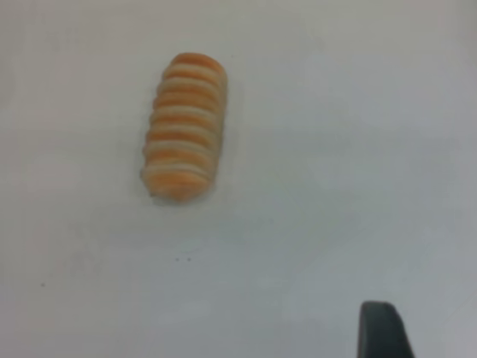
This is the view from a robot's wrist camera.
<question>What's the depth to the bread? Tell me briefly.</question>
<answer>Around 17.2 inches.</answer>
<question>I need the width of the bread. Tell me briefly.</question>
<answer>2.5 inches or so.</answer>
